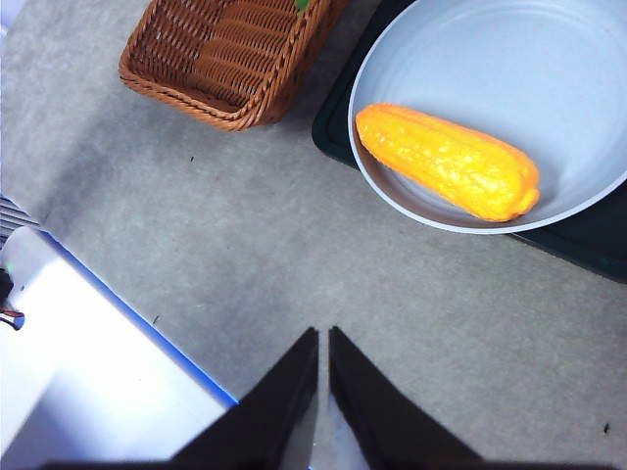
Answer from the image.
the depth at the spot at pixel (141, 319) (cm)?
About 40.5 cm
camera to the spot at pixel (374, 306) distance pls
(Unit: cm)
About 31.6 cm
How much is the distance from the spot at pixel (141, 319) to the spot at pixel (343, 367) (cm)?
About 35.8 cm
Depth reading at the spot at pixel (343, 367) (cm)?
About 9.4 cm
